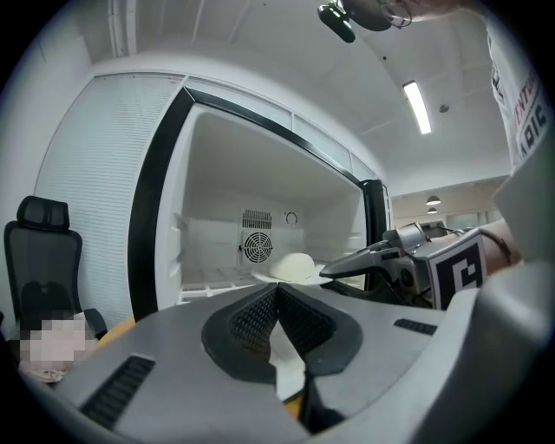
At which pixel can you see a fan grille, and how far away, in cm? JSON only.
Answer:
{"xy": [256, 249], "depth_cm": 32.0}

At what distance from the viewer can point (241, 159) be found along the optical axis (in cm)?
16.9

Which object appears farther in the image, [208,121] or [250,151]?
[250,151]

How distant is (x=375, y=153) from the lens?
7.826 ft

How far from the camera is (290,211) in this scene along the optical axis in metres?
0.41

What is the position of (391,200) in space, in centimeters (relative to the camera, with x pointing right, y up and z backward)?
(294.9, 51.3, -274.7)

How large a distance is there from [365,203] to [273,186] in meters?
0.23

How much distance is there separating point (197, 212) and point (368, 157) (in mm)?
2985

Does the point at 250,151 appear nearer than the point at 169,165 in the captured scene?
No

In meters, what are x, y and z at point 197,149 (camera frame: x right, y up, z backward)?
(-0.095, 0.084, -0.129)

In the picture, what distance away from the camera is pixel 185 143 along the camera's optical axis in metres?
0.09

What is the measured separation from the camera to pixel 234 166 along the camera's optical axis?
0.18 metres

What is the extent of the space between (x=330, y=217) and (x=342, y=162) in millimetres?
1567

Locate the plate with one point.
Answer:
[264, 277]

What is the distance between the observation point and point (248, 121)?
0.389 ft

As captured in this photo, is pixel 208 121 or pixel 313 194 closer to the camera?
pixel 208 121

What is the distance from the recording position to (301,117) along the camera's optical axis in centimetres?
119.9

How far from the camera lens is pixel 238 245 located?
11.93 inches

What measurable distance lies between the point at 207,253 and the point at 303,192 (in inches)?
10.13
